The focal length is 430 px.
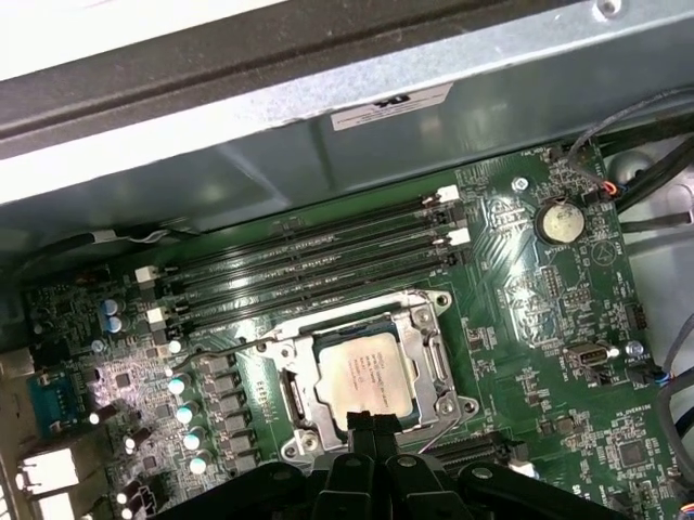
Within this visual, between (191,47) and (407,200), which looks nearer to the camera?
(191,47)

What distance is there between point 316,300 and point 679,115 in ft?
0.712

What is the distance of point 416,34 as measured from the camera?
0.219 feet

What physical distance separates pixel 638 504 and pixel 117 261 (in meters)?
0.293

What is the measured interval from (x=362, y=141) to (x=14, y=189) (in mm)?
90

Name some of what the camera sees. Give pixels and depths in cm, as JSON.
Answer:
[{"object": "cpu cover", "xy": [436, 358], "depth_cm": 21.0}, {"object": "coin battery", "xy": [561, 221], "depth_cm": 20.8}]

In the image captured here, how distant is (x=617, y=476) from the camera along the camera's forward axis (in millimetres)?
216

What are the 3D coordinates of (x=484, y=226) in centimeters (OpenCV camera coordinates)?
(6.9, -1.9, 21.5)

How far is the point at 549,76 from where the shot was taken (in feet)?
0.375

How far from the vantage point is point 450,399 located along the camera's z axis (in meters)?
0.211

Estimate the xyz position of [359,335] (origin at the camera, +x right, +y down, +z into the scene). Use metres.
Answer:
(0.006, 0.034, 0.212)

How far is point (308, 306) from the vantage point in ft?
0.709

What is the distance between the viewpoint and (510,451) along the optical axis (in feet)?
0.663

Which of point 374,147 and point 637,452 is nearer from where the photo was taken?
point 374,147

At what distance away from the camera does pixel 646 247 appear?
22.9 centimetres

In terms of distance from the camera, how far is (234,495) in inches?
3.75

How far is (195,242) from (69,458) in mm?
114

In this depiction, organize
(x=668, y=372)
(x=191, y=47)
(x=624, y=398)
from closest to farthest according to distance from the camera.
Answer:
(x=191, y=47)
(x=668, y=372)
(x=624, y=398)
